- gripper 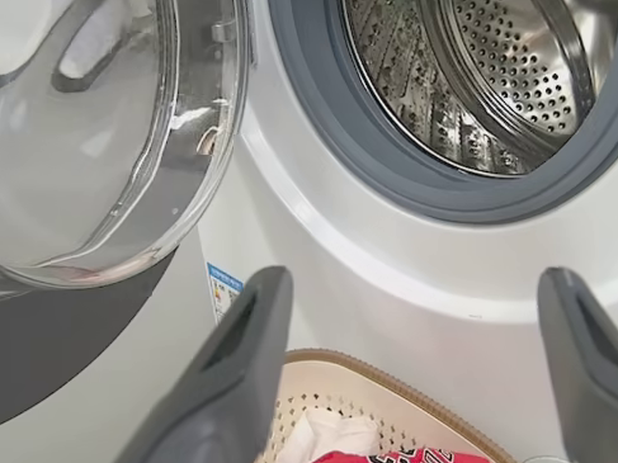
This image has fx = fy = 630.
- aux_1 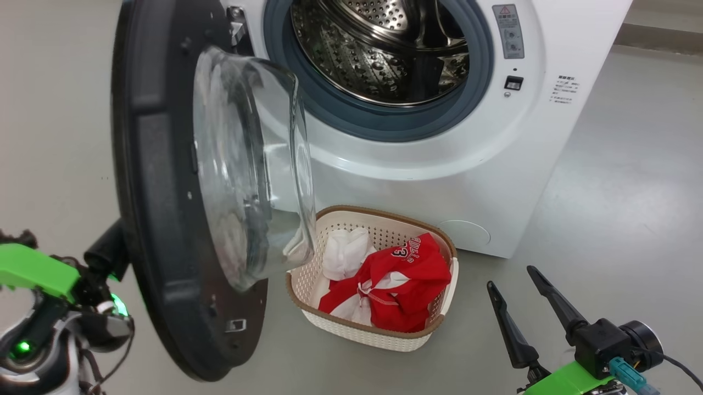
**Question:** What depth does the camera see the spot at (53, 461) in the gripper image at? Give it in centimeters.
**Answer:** Approx. 77.5 centimeters

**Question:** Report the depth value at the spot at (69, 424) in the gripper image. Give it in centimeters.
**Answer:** Approx. 82.9 centimeters

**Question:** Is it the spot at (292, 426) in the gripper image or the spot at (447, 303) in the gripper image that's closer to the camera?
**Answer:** The spot at (447, 303) in the gripper image

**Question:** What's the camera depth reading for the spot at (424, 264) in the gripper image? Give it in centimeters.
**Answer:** Approx. 59.1 centimeters

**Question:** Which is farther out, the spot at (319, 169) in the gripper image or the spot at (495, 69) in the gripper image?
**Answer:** The spot at (495, 69) in the gripper image

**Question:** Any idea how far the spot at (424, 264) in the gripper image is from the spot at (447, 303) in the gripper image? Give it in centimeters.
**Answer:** Approx. 4.5 centimeters

